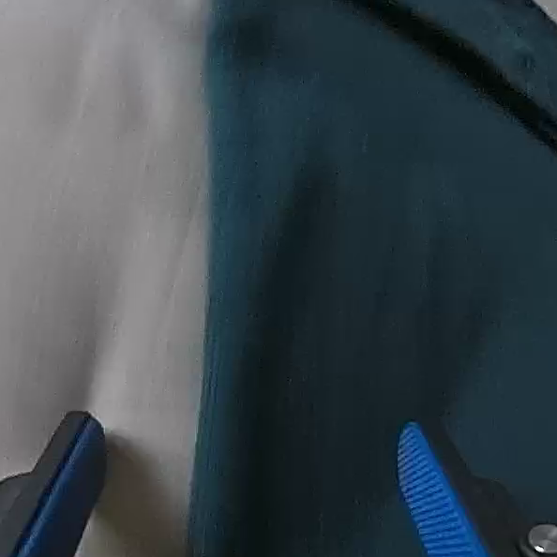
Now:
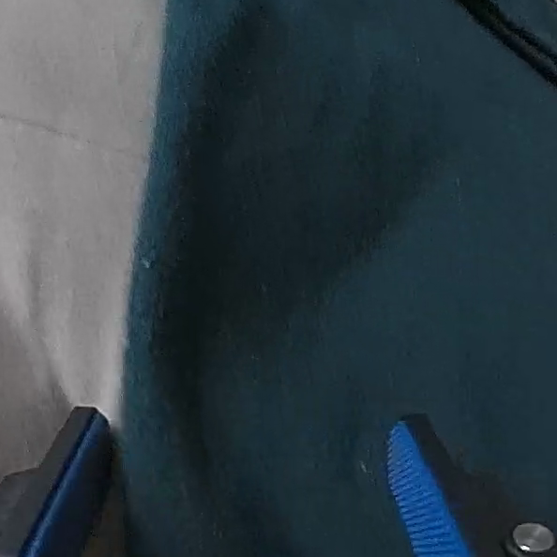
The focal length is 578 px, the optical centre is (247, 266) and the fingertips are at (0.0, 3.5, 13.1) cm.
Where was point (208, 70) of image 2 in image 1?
[261, 273]
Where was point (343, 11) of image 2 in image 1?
[395, 153]
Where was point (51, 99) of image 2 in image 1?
[84, 332]
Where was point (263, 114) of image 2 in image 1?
[319, 315]
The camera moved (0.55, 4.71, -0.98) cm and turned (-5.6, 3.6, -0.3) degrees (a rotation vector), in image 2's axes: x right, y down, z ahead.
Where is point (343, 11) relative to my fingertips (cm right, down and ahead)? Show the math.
Same point in image 1: (395, 153)
Lens distortion: too large to triangulate
Estimated depth ≈ 23.5 cm
Right of the camera ≈ 4.3 cm
Down from the camera ≈ -11.3 cm
From the fingertips = (right, down, depth) − fingertips = (4.3, -11.3, 23.5) − (0.0, 3.5, 13.1) = (4.3, -14.8, 10.4) cm
Would closing now pinch that exact spot? no
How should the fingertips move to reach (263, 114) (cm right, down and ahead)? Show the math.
Same point in image 1: (319, 315)
Lens distortion: small
Without the rotation = (319, 315) rotated by (5.6, -3.6, 0.3) degrees = (282, 259)
Parallax in y = 259 − 114 = 145 px
Pixels from centre = 259 − 266 = -7 px
Depth = (focal length × move down − pixels from centre × move ahead) ÷ parallax = (578 × 4.71 − (-7) × (-0.98)) ÷ 145 = (2722.38 − 6.86) ÷ 145 = 2715.52 ÷ 145 = 18.7 cm
Right of the camera = (x − centre x) × depth ÷ focal length = (263 − 247) × 18.7 ÷ 578 = 0.5 cm
Down from the camera = (y − centre y) × depth ÷ focal length = (114 − 266) × 18.7 ÷ 578 = -4.9 cm
From the fingertips = (right, down, depth) − fingertips = (0.5, -4.9, 18.7) − (0.0, 3.5, 13.1) = (0.5, -8.4, 5.6) cm
Would closing now pinch that exact spot? no
